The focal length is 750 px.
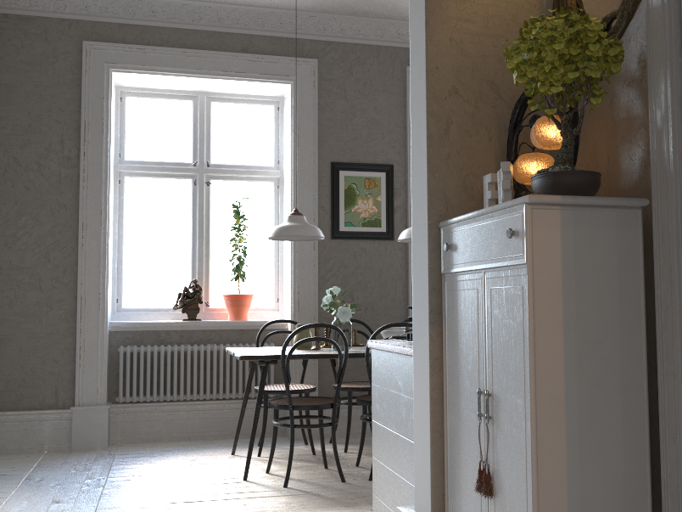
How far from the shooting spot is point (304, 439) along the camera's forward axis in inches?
217

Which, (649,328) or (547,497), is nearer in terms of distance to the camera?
(547,497)

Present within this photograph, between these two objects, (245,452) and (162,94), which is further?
(162,94)

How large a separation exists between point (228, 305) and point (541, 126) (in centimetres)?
402

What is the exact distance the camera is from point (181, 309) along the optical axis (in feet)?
19.2

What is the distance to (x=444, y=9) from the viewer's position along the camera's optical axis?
2617mm

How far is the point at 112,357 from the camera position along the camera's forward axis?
18.8 ft

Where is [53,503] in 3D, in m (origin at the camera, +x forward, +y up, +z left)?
(3.94, -1.28, 1.49)

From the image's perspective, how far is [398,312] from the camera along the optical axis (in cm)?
603

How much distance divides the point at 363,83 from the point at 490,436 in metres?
4.39

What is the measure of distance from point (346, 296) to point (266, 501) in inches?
89.2

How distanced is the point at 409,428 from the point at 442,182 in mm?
969

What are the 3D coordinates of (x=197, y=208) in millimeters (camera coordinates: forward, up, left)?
(6094, 384, 1159)

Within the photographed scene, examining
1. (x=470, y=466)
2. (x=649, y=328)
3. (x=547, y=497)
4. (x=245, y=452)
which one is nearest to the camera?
(x=547, y=497)

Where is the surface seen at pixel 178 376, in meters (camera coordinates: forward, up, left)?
(5.82, -0.93, 1.25)

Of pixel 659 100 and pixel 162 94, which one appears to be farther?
pixel 162 94

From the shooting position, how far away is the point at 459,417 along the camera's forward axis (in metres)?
2.38

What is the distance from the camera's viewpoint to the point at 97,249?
5.51 metres

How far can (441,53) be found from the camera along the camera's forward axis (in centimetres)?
260

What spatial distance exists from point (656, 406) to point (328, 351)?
2.82m

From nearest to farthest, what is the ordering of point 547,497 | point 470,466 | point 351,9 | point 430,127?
1. point 547,497
2. point 470,466
3. point 430,127
4. point 351,9

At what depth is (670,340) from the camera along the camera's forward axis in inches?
75.7

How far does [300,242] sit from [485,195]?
3.51 metres
